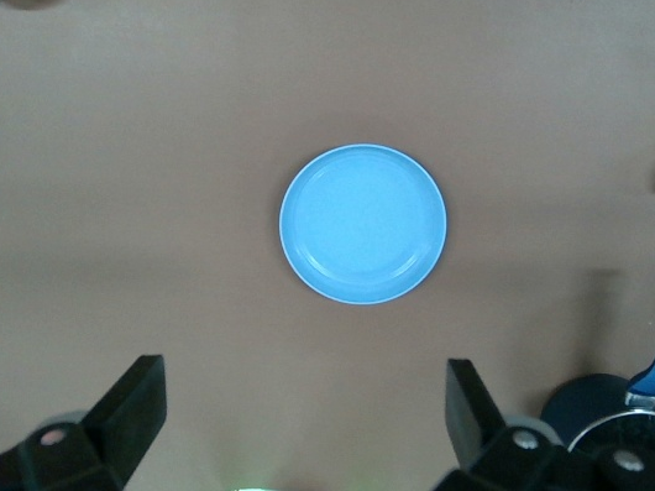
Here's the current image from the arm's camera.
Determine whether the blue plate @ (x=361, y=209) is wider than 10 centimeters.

Yes.

